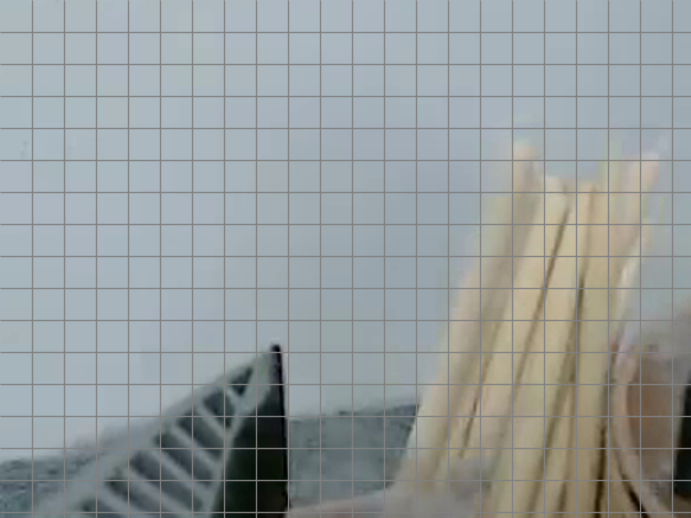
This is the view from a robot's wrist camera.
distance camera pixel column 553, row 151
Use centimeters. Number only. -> 39.3
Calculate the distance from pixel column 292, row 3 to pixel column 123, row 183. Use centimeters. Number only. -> 8.9
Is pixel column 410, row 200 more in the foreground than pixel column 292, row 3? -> no
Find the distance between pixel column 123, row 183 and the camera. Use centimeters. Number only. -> 37.3
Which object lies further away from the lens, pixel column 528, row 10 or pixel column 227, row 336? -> pixel column 227, row 336
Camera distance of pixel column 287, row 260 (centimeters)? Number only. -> 40.3
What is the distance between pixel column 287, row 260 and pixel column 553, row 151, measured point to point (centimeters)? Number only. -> 11.0
